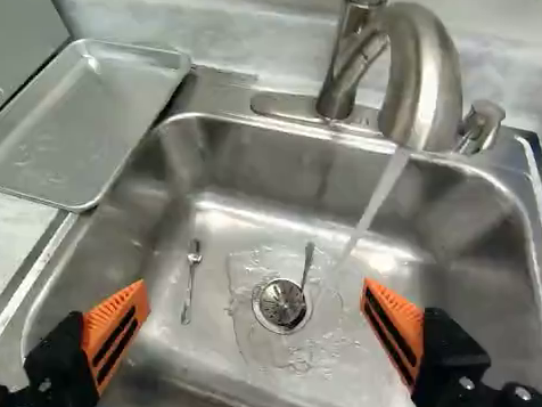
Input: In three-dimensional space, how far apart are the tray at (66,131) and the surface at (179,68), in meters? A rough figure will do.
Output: 0.21
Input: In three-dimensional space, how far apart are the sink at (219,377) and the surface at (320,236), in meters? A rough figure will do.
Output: 0.32
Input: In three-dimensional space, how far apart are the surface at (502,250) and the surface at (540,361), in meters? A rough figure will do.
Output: 0.14
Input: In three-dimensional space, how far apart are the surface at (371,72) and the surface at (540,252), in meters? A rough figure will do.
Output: 0.34
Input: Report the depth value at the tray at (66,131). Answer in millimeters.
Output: 410
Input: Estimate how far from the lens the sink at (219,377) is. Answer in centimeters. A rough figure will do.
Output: 43
